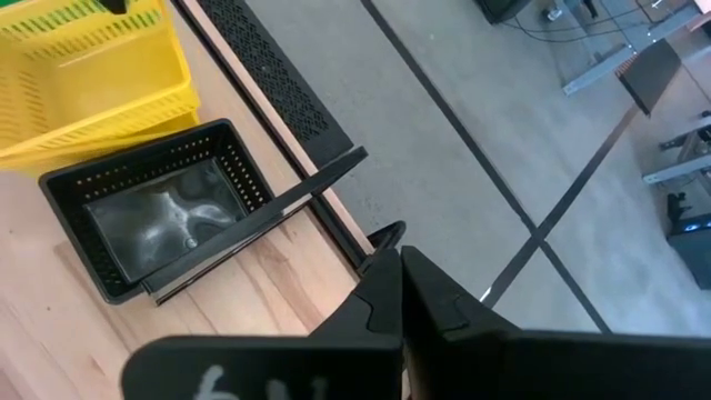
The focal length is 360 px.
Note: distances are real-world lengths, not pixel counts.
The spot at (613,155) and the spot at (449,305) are 3.20 m apart.
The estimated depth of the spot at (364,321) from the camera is 0.06 m.
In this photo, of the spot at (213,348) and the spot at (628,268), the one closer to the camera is the spot at (213,348).
